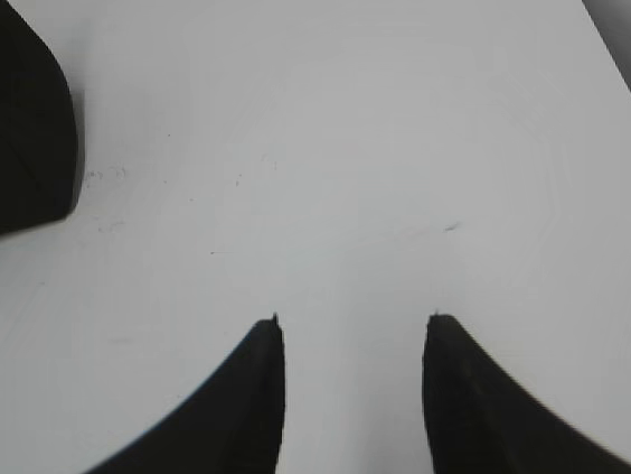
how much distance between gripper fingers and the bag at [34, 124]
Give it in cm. 37 centimeters
